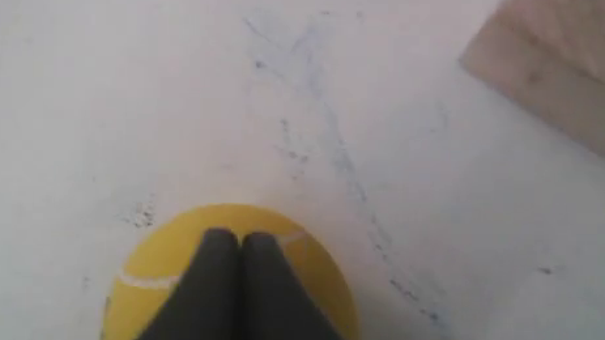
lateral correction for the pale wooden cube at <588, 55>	right
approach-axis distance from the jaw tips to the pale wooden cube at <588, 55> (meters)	0.009
